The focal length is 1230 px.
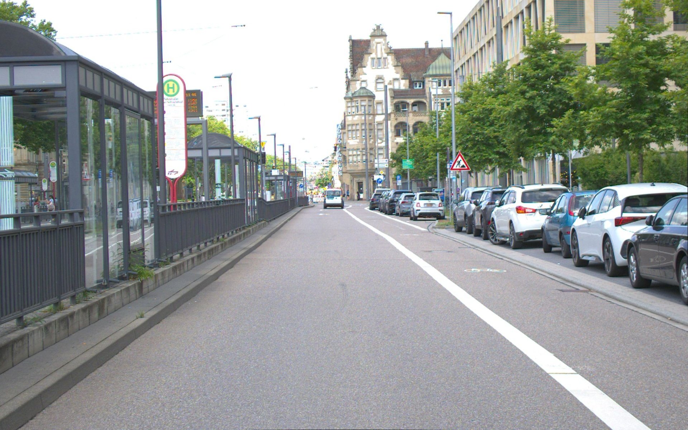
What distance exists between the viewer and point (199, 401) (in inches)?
356

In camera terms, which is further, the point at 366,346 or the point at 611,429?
the point at 366,346

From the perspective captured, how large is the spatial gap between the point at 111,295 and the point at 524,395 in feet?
20.2

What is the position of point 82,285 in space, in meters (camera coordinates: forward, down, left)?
(12.49, 0.76, 2.63)

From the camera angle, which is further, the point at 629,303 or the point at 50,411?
the point at 629,303

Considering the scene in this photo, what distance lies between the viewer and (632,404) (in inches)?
351

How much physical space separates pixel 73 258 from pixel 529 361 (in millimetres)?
4547

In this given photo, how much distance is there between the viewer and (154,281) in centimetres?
1606

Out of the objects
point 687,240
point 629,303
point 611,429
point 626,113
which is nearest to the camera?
point 611,429

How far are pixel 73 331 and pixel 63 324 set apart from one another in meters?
0.37

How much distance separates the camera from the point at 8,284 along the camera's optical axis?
970 centimetres

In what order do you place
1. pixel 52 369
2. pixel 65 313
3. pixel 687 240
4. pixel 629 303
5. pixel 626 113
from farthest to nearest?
pixel 626 113, pixel 629 303, pixel 687 240, pixel 65 313, pixel 52 369

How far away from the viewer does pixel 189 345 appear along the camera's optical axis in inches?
480

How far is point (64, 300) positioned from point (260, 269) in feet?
40.0

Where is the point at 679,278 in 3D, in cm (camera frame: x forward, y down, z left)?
(1814, 100, -500)

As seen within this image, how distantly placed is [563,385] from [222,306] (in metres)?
7.40

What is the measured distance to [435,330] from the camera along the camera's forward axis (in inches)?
535

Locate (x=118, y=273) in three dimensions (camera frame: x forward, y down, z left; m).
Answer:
(15.97, 0.81, 2.91)

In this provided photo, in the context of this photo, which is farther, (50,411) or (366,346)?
(366,346)

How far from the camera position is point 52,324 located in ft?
35.1

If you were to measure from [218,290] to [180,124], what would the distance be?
5172 millimetres

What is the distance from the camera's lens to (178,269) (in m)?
18.7

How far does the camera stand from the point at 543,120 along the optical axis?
4963 cm
